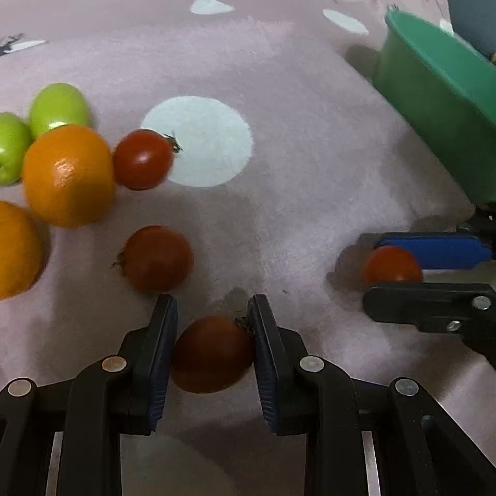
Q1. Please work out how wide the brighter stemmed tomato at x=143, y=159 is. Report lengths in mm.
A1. approx. 29 mm

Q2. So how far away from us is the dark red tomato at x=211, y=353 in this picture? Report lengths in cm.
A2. approx. 9.7 cm

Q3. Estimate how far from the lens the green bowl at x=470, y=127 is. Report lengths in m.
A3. approx. 0.137 m

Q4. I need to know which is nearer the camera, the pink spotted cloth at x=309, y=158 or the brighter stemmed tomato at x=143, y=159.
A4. the brighter stemmed tomato

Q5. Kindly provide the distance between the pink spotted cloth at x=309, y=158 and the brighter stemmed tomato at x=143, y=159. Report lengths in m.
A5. approx. 0.095 m

